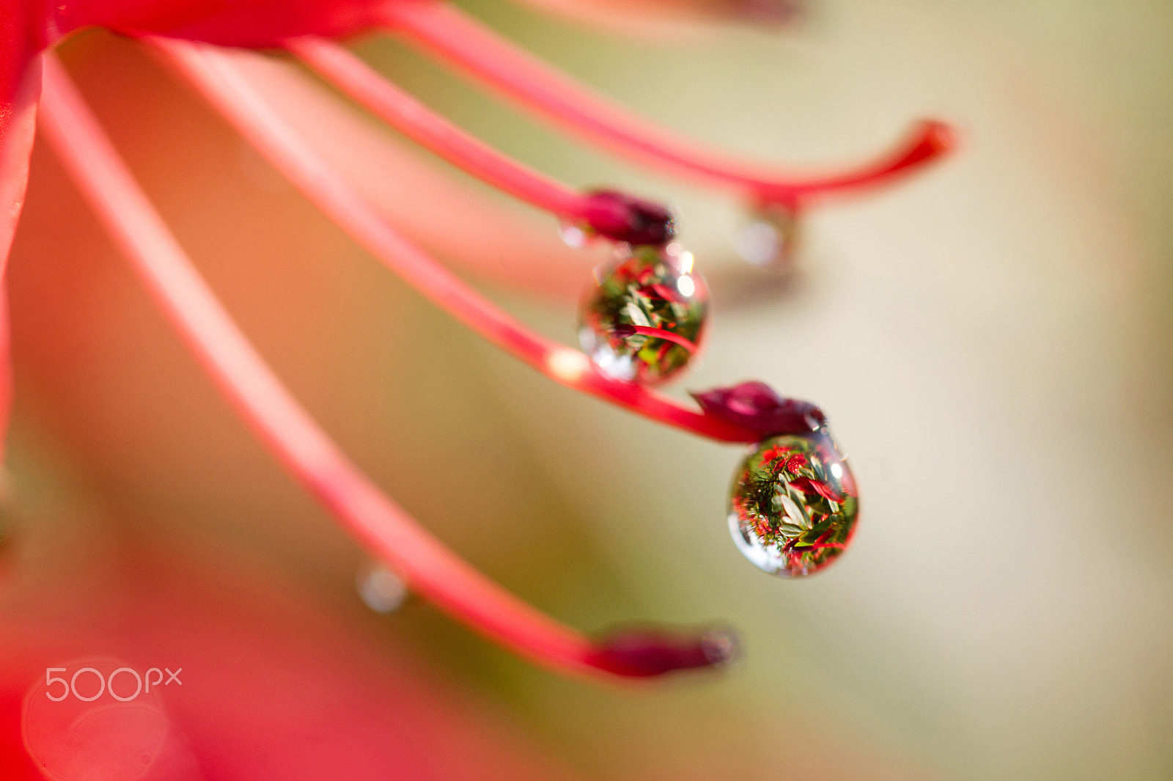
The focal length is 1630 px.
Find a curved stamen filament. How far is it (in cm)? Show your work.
Pixel: (296, 424)
Edges: (42, 101), (578, 673)
Span in pixels = √((578 − 42)² + (673 − 101)²) = 784 px
Actual span ≈ 1.7 cm
Depth = focal length × actual span ÷ span in pixels = 1630 × 1.7 ÷ 784 = 3.5 cm
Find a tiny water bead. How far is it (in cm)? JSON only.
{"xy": [793, 504], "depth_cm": 2.7}
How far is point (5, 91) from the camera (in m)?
0.02
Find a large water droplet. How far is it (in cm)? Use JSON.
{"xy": [644, 314], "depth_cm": 2.9}
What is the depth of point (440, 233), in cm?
4.2
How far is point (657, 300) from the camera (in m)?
0.03
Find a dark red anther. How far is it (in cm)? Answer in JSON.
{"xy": [666, 651], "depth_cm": 3.1}
